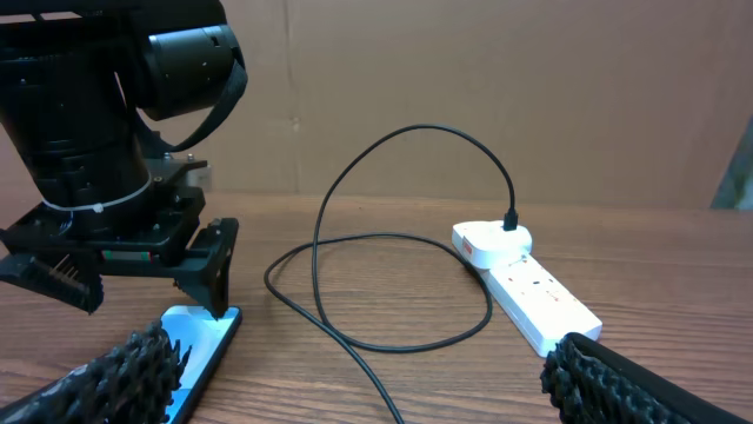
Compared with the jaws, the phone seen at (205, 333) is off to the left.
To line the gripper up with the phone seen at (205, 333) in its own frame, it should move 5.7 inches to the left and 6.4 inches down.
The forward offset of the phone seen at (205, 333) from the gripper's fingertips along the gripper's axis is 7.1 inches.
